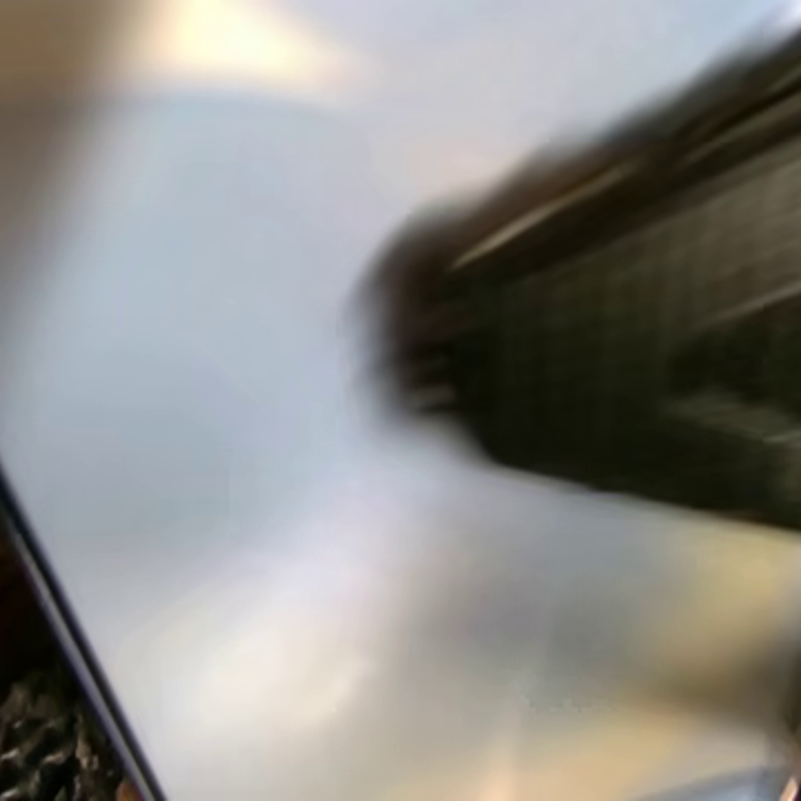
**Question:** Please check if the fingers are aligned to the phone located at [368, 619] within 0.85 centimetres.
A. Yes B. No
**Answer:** B

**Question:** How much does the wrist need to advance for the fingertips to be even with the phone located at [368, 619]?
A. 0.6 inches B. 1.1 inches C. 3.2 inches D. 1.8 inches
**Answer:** A

